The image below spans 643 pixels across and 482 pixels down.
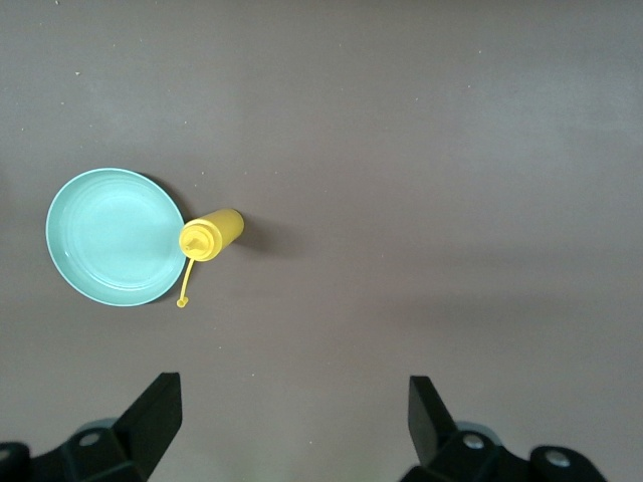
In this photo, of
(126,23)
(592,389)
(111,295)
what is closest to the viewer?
(126,23)

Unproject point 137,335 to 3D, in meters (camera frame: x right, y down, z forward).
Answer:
(-0.291, 0.145, 0.601)

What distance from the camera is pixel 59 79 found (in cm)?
52.6

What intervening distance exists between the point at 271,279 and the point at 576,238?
0.454 meters

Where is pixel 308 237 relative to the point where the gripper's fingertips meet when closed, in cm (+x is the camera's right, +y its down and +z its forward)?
(-1.1, -6.7, 40.4)

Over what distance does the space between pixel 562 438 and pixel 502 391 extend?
0.136 m

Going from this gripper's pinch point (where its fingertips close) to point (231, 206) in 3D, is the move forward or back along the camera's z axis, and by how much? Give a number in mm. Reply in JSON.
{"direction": "forward", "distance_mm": 395}

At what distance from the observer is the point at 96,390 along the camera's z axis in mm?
619

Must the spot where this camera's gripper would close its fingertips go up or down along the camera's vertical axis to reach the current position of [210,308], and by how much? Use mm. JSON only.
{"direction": "down", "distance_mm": 41}

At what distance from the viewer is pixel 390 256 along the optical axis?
573mm

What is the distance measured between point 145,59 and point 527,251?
0.604 m

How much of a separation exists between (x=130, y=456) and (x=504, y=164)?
0.563 meters

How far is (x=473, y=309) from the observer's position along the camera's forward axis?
0.589 metres

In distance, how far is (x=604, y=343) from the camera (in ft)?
1.966

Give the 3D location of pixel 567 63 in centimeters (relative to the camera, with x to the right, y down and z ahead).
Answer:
(32.9, -24.3, 52.1)

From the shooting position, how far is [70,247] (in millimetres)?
561

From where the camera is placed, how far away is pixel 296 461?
2.113 feet

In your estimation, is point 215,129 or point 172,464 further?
point 172,464

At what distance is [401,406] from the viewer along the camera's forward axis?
24.48 inches

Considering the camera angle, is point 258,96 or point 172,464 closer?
point 258,96

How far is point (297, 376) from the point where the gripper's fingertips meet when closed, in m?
0.474

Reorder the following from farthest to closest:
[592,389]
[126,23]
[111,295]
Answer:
[592,389], [111,295], [126,23]

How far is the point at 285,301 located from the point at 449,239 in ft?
0.852

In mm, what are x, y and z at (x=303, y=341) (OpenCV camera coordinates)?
(-31, 153, 601)

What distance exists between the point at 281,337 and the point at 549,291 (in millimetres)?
412

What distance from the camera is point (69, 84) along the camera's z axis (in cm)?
52.7
